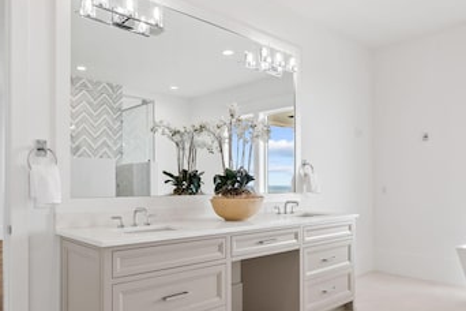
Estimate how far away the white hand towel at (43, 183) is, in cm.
199.7
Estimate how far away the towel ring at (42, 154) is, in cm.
209.4
